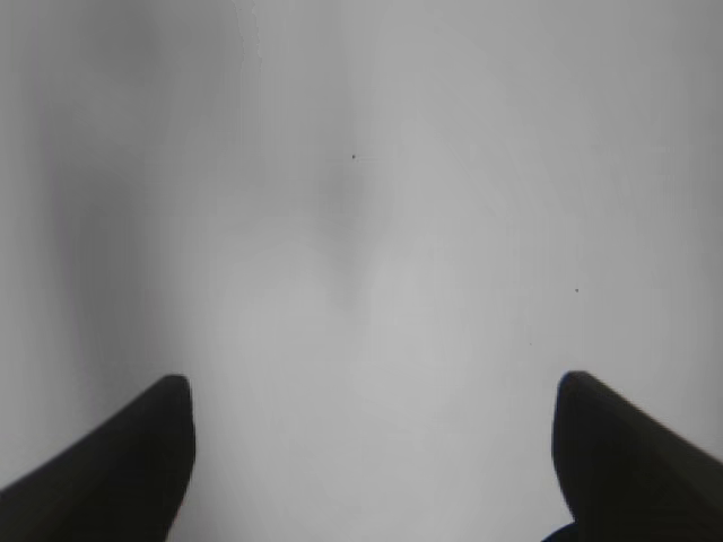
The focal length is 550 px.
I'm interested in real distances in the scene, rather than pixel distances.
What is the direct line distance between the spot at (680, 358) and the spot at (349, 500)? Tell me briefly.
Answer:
The distance is about 0.187 m.
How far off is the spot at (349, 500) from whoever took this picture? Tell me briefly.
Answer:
Roughly 0.288 m.
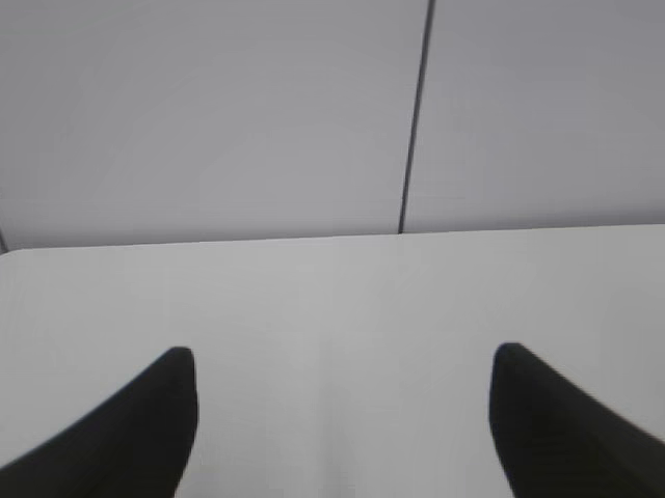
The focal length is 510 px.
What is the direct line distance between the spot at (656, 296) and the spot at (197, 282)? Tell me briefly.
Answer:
The distance is about 0.388 m.
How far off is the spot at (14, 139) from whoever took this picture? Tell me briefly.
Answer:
Roughly 0.471 m.
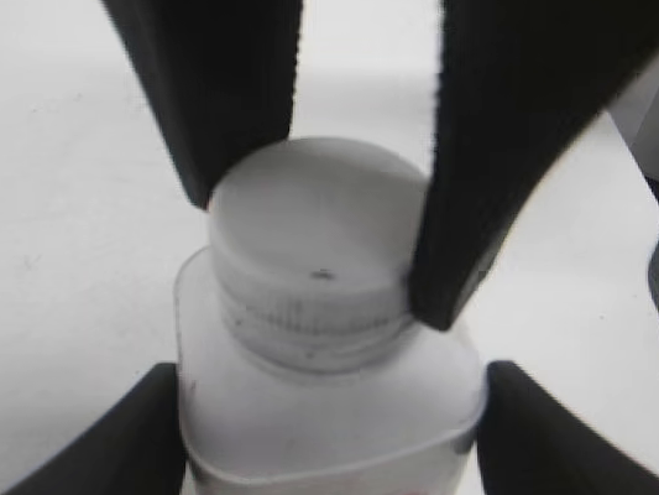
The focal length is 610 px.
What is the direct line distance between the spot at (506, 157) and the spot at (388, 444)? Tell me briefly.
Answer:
The distance is about 0.055 m.
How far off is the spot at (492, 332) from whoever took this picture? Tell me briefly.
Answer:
Roughly 0.234 m.
